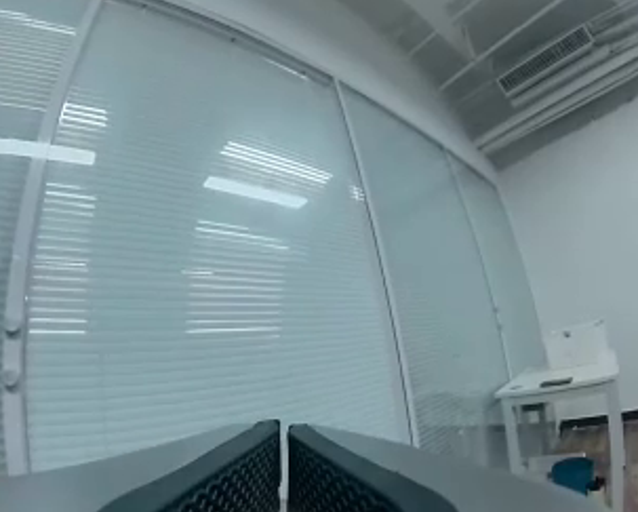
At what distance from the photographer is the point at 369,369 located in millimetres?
1006

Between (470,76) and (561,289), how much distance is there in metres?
2.15

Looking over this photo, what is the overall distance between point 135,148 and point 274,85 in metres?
0.70

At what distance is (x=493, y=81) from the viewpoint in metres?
2.71

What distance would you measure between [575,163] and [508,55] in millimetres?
1179

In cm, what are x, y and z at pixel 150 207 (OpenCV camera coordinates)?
(-40.9, -12.1, 70.7)

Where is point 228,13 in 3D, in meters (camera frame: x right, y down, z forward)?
(-0.365, -1.045, 1.139)

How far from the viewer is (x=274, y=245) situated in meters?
0.92

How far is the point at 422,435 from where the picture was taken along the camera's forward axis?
42.20 inches

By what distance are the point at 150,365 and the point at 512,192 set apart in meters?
3.43

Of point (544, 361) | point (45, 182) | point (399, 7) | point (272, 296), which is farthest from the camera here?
point (544, 361)

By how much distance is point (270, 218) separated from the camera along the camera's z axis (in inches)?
37.28

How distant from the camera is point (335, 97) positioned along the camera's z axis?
4.807 ft

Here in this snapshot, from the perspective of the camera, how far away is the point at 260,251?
88.0cm

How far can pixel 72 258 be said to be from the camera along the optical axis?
0.55 meters

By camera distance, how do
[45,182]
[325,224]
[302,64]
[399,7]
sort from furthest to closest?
[399,7] → [302,64] → [325,224] → [45,182]

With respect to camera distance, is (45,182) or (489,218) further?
(489,218)

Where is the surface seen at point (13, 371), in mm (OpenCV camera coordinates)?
(-539, 207, 398)

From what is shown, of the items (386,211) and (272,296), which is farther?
(386,211)

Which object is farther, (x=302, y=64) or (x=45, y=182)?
(x=302, y=64)

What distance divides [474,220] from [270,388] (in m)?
1.95

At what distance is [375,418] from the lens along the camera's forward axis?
95.7 cm

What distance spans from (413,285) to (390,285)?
0.18m
